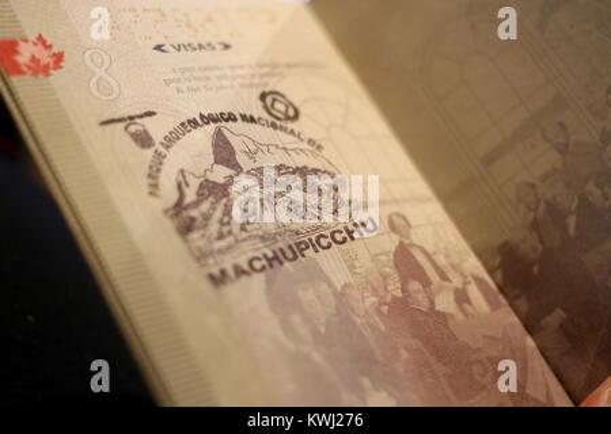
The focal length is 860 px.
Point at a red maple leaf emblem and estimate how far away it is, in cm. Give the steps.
Pixel: (38, 57)
Edges: (16, 48), (61, 67)
Size in pixels = √((61 - 16)² + (67 - 48)²) = 49 px
True size ≈ 1.1 cm
Distance from the camera = focal length × true size / size in pixels = 860 × 1.1 / 49 = 19.3 cm
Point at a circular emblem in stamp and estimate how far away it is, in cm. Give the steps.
Pixel: (279, 106)
Edges: (261, 92), (298, 118)
Size in pixels = √((298 - 261)² + (118 - 92)²) = 45 px
True size ≈ 1.2 cm
Distance from the camera = focal length × true size / size in pixels = 860 × 1.2 / 45 = 22.9 cm
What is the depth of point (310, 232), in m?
0.206
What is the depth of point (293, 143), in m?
0.223
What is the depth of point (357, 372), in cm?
19.1
